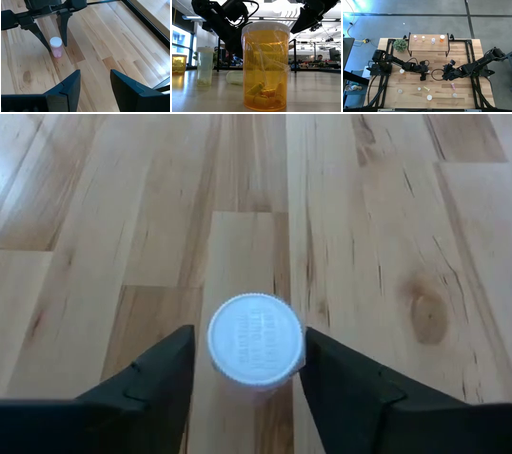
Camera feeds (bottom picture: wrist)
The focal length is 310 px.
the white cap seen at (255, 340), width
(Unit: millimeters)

Somewhere near 26 mm.

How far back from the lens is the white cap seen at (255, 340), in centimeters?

Looks like 8.3 cm.

